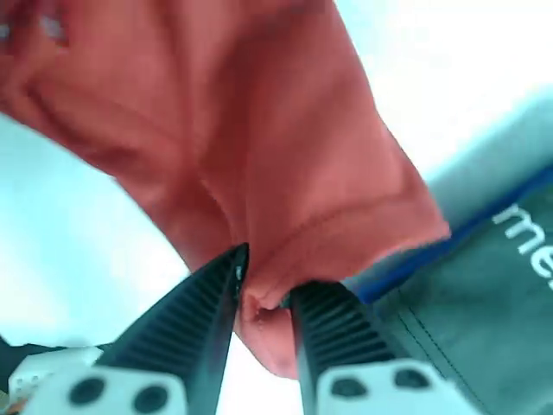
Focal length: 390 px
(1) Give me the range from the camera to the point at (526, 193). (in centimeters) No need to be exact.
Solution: 21 centimeters.
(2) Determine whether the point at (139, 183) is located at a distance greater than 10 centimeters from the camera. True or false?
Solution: True.
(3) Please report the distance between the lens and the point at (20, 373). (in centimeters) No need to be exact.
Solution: 25 centimeters.
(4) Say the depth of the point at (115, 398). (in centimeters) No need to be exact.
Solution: 7 centimeters.
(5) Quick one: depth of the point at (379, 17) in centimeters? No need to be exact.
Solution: 18 centimeters.
